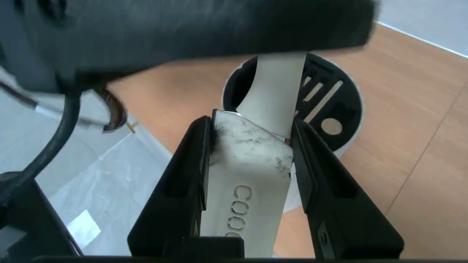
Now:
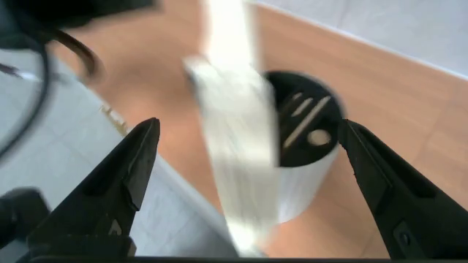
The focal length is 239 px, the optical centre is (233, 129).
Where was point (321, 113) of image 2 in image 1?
[333, 100]
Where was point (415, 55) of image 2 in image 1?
[430, 38]
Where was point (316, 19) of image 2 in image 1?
out of view
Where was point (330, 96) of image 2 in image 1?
[342, 82]
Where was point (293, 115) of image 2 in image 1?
[303, 101]
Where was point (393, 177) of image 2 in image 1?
on the gripper
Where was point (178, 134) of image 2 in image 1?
[176, 118]
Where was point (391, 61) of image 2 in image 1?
[403, 44]
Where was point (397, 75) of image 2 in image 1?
[409, 59]
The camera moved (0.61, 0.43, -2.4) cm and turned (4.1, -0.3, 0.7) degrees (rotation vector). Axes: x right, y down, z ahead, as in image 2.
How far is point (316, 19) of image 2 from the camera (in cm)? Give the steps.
Same point in image 1: out of view, so can't triangulate
Estimated depth ≈ 69.9 cm
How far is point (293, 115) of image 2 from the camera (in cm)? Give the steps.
Same point in image 1: (303, 101)
Lens distortion: small
Without the rotation = (303, 101) rotated by (-4.1, 0.3, -0.7) degrees = (304, 117)
Parallax in x = 304 - 293 = 11 px
Pixels from centre = 304 - 233 = 71 px
Depth = (focal length × move right - pixels from centre × move ahead) / parallax = (239 × 0.61 - 71 × (-2.4)) / 11 = (145.79 - (-170.4)) / 11 = 316.19 / 11 = 28.7 cm
